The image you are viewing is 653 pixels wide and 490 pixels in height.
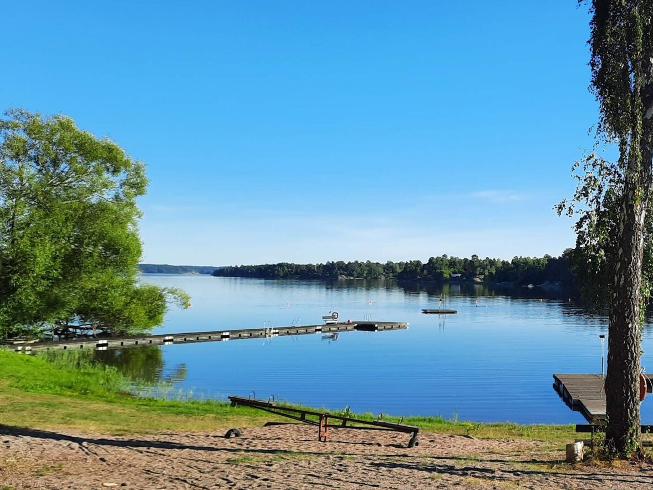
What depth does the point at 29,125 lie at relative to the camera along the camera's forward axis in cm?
3259

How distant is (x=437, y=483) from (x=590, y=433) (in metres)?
10.7

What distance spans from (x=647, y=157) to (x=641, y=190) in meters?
0.91

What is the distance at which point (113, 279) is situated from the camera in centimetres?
3561

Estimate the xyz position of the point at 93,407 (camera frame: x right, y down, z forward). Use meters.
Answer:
(-6.69, 4.68, 15.70)

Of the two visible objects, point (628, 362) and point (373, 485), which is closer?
point (373, 485)

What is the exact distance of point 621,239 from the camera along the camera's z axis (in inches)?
433

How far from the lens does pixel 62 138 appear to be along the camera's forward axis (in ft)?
109

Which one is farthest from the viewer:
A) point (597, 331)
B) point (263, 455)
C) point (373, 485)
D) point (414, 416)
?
point (597, 331)

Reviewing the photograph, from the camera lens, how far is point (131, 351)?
132ft

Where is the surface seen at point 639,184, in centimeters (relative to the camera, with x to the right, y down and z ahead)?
(625, -121, 1089)

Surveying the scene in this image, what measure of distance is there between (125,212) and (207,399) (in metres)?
18.2

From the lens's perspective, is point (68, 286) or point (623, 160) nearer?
point (623, 160)

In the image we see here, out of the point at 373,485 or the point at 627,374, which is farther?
the point at 627,374

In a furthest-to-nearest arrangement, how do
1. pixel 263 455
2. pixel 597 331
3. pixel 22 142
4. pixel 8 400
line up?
1. pixel 597 331
2. pixel 22 142
3. pixel 8 400
4. pixel 263 455

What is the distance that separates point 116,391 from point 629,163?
800 inches

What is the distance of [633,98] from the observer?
1111 cm

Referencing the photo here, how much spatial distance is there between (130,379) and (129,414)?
46.2 feet

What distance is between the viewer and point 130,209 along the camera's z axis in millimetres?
36162

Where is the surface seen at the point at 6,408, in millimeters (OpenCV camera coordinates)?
(-8117, 4160, 13872)

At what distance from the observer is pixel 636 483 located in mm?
8944

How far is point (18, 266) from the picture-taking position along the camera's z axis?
3043cm

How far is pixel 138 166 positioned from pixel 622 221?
32.1 m
